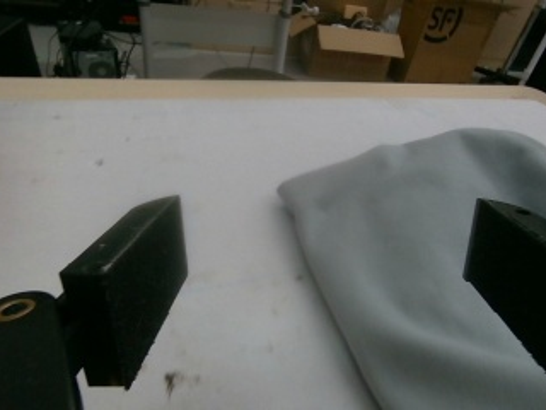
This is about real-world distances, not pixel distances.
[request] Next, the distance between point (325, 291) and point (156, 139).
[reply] Just about 0.171 meters.
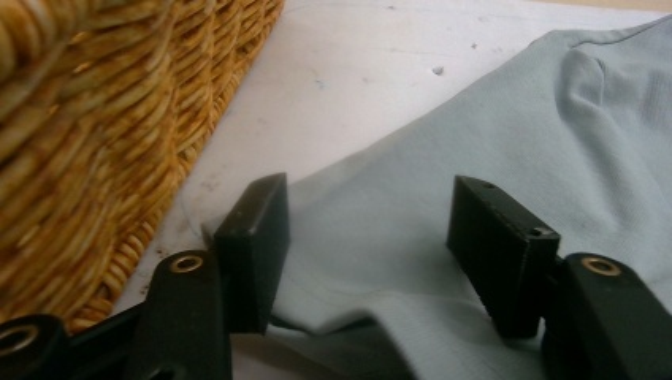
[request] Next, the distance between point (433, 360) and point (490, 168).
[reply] Just about 0.065 meters.
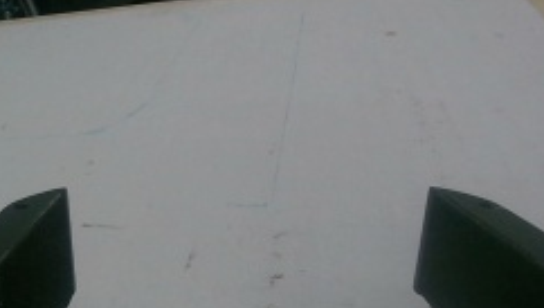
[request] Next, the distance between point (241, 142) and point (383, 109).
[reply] Just about 0.062 meters.
